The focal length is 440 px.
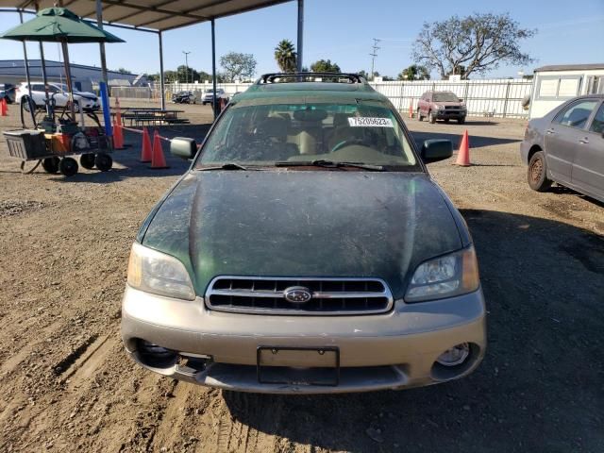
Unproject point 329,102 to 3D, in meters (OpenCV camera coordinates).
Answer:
(0.23, -1.02, 3.59)

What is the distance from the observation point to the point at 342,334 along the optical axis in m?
1.88

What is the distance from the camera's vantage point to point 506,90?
94.9 feet

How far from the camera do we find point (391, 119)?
354 cm

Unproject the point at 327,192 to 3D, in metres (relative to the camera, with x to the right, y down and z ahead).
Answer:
(0.15, -0.20, 2.66)

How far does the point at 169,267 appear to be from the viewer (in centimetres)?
214

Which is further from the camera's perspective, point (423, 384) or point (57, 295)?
point (57, 295)

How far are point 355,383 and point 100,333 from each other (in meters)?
2.04

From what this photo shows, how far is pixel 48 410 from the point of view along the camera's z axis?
236 cm

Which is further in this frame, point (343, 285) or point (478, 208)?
point (478, 208)

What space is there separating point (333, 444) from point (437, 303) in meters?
0.88

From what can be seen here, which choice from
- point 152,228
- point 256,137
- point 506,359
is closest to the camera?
point 152,228

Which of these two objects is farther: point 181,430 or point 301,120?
point 301,120

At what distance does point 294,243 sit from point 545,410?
1.69m

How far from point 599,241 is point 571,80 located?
17.4 meters

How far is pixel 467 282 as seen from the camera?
213cm

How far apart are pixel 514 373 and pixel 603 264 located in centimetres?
250

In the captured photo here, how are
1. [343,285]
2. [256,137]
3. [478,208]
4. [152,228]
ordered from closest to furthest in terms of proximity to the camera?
1. [343,285]
2. [152,228]
3. [256,137]
4. [478,208]

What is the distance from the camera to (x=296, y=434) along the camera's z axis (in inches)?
87.9

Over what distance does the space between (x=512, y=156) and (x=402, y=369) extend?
11.5 meters

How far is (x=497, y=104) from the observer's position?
29.9m

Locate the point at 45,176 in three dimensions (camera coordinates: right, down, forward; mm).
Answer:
(-5031, -973, 8586)

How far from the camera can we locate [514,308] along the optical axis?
3504mm
